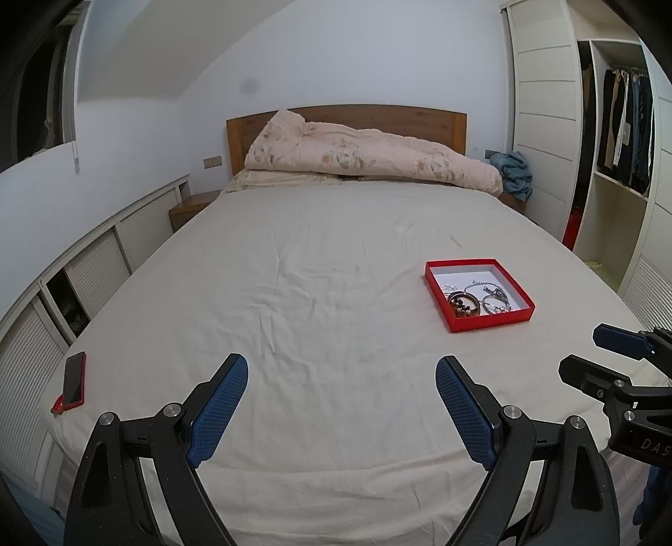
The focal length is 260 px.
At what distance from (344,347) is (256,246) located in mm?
504

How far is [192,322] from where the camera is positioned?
0.50 meters

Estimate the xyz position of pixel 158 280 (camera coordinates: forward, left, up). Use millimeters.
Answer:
(658, 567, 17)

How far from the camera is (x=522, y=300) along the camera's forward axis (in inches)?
18.89

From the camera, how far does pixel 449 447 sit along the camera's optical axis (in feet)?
0.90

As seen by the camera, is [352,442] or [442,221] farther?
[442,221]

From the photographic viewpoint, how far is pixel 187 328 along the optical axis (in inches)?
18.98

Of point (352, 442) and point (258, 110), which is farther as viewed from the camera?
point (258, 110)

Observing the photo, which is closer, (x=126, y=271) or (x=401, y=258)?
(x=401, y=258)

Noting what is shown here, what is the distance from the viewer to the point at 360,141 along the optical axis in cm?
148.4

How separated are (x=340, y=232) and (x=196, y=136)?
68.75 inches

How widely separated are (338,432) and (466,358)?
0.812 feet

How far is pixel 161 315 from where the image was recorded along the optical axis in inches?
20.42

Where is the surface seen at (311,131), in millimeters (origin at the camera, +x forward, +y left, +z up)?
(1555, 206, 1069)

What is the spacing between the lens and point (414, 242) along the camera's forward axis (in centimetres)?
77.3

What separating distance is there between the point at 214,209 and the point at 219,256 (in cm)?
62.2

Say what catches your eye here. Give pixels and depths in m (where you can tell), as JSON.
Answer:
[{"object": "brown bangle", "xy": [463, 303]}, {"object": "bed", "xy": [336, 269], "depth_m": 0.648}, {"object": "shallow red box", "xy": [489, 322], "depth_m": 0.442}, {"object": "wardrobe", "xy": [622, 126]}, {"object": "red case", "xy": [74, 381]}, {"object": "rolled floral duvet", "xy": [370, 156], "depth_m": 1.374}]

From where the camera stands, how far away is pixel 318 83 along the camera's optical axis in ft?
4.76
